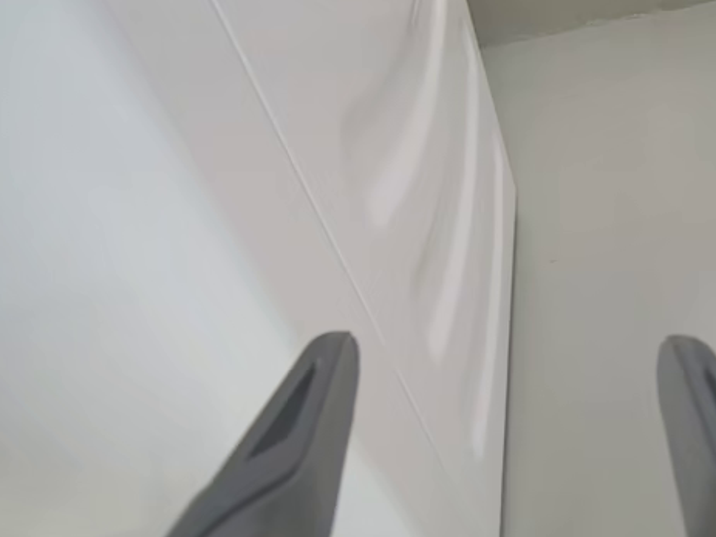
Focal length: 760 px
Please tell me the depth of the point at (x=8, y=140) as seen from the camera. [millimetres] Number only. 221
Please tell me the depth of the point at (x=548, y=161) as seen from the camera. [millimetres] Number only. 792
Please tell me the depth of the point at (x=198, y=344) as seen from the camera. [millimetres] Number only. 269
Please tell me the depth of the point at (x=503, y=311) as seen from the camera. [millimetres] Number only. 608
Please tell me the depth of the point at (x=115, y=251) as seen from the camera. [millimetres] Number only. 244
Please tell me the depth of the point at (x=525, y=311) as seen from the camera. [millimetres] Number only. 647
